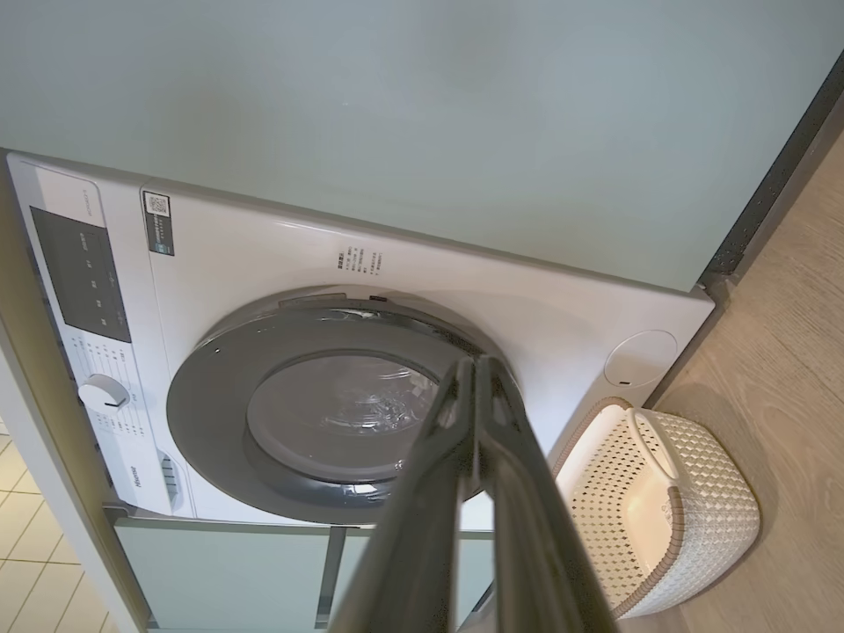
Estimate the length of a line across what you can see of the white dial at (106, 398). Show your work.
Actual size ≈ 5.4 cm
Edges: (87, 379), (118, 410)
Size in the image = √((118 - 87)² + (410 - 379)²) = 44 px
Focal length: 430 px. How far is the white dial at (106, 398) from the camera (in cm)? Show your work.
Distance from the camera = focal length × actual size / size in the image = 430 × 5.4 / 44 = 52.8 cm
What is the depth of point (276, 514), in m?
0.70
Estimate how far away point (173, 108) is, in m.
0.37
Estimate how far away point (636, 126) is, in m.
0.43
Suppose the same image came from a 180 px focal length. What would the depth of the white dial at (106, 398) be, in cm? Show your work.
Distance from the camera = focal length × actual size / size in the image = 180 × 5.4 / 44 = 22.1 cm
